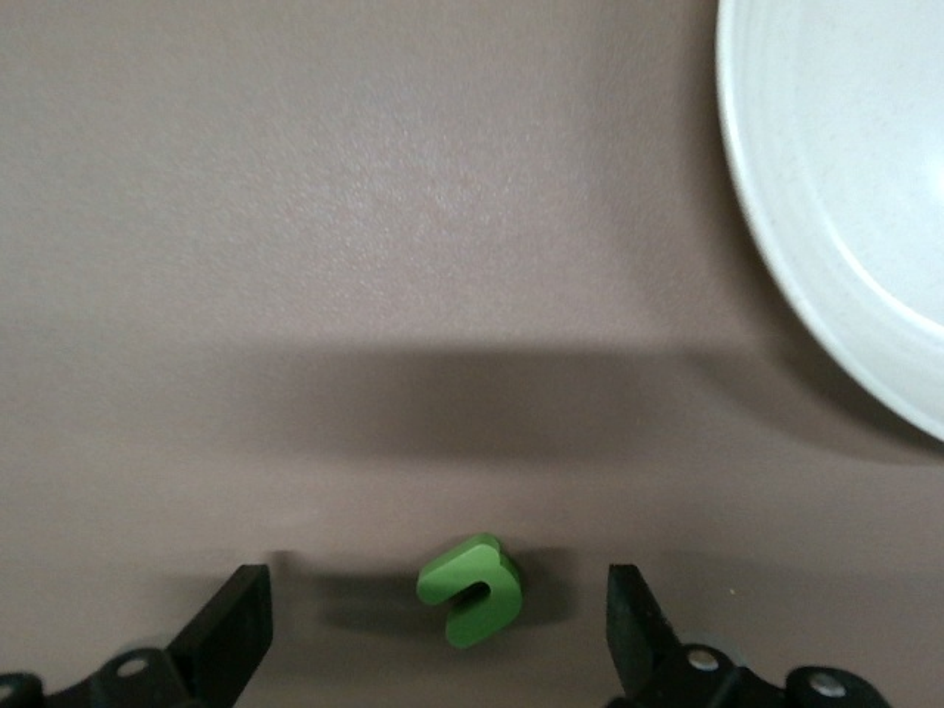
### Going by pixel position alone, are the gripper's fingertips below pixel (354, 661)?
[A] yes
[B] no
B

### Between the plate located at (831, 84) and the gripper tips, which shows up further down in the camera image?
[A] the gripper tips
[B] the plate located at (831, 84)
A

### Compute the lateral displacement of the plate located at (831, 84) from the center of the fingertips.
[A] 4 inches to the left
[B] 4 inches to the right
B

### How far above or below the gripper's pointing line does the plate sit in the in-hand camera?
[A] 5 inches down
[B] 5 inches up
B

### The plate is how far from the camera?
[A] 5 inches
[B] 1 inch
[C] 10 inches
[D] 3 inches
A

